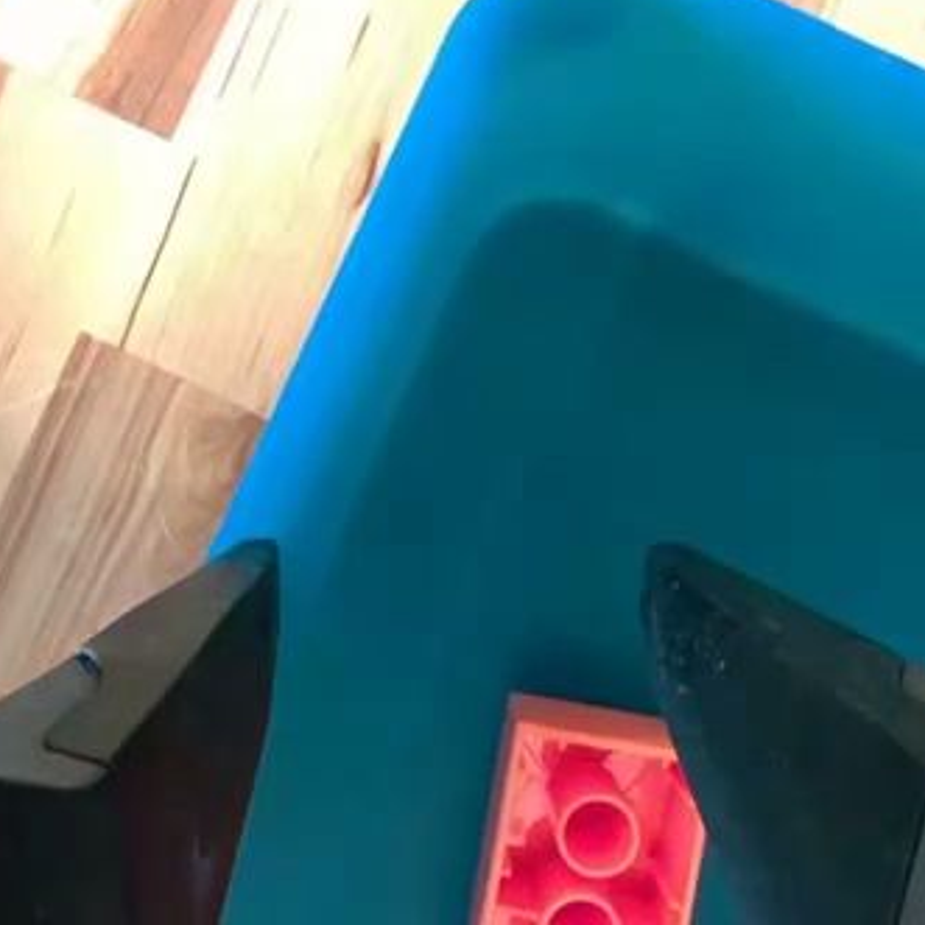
side shift to align with the red studded block at column 599, row 814	2.4 centimeters right
Up/down (gripper camera) from the tool axis to the smooth blue bin at column 753, row 339	Up
the smooth blue bin at column 753, row 339 horizontal offset from tool tip	5.6 centimeters right
gripper advance needed to reach the smooth blue bin at column 753, row 339	6.6 centimeters
